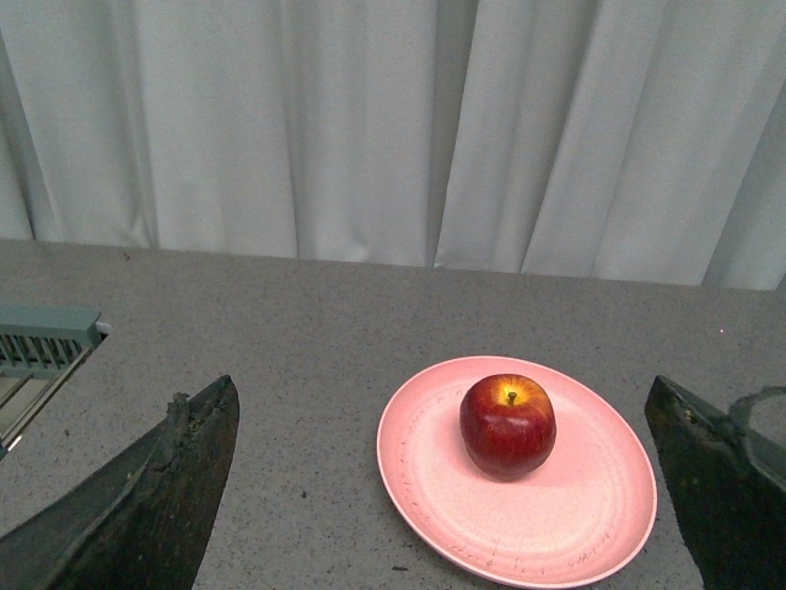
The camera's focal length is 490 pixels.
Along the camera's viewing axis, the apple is 14.7 inches out.
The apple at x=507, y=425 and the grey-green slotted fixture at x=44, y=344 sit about 21.4 inches from each other.
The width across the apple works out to 2.9 inches.
